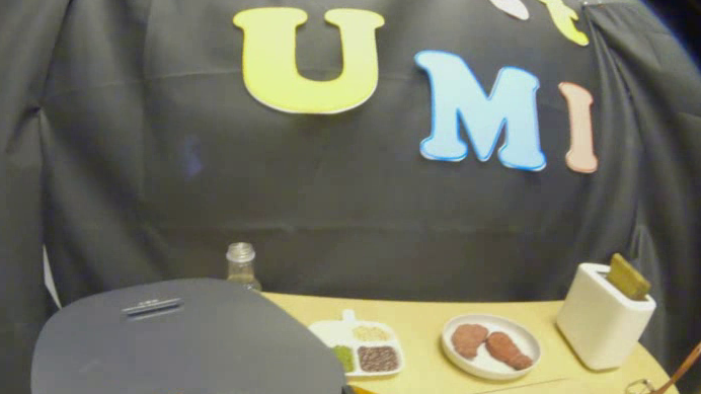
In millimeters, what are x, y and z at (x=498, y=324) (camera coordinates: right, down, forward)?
(343, 290, 605)

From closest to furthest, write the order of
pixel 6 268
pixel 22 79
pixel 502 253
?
1. pixel 6 268
2. pixel 22 79
3. pixel 502 253

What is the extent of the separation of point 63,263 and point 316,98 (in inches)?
32.58

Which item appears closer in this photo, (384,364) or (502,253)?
(384,364)

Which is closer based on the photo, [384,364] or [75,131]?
[384,364]

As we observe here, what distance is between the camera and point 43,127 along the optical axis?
0.534 metres

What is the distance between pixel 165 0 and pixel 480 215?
3.486ft

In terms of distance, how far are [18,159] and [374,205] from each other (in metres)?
0.896

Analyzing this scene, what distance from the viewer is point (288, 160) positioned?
74.6 centimetres

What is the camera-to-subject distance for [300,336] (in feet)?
0.781

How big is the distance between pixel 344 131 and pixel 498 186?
1.426ft

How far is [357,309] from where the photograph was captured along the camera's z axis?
713 mm

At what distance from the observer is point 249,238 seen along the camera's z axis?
757 mm

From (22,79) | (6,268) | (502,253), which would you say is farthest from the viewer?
(502,253)

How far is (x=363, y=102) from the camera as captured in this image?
29.24 inches

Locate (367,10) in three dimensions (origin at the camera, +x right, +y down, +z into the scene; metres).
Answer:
(0.081, -0.547, 0.714)

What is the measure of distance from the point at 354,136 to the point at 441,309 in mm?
511

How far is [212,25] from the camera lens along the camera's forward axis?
66.3cm

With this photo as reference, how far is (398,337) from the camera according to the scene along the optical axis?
593 mm

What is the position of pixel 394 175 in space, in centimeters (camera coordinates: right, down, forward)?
(10.9, -6.0, 78.4)

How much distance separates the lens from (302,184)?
762 millimetres

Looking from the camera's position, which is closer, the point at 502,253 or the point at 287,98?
the point at 287,98

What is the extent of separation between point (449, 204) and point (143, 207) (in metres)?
0.775
